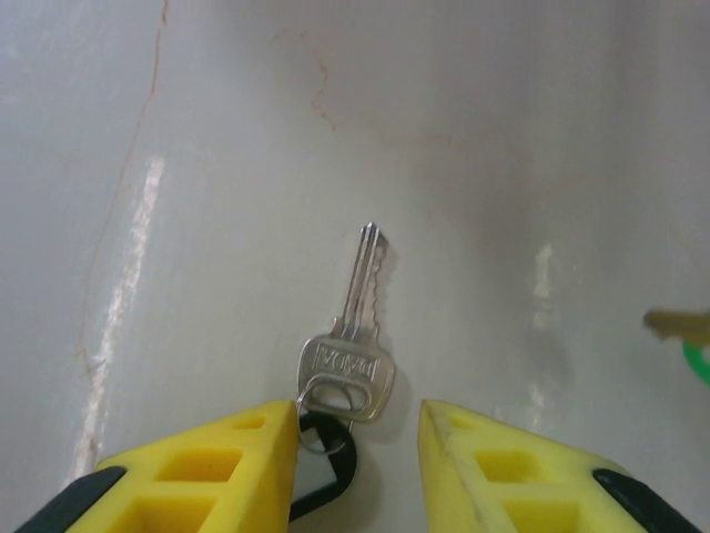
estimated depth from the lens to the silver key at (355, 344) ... 0.119 m
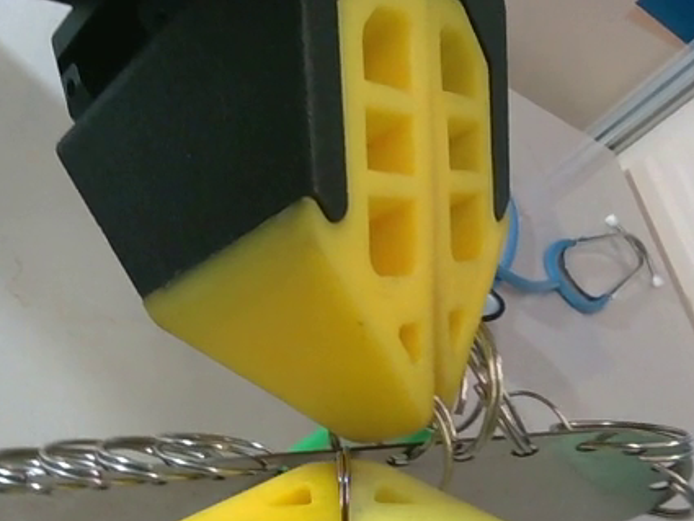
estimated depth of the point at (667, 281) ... 0.662 m
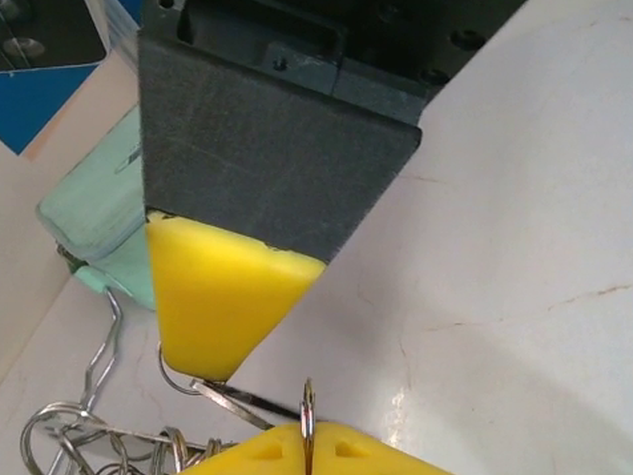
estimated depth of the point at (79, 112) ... 0.743 m
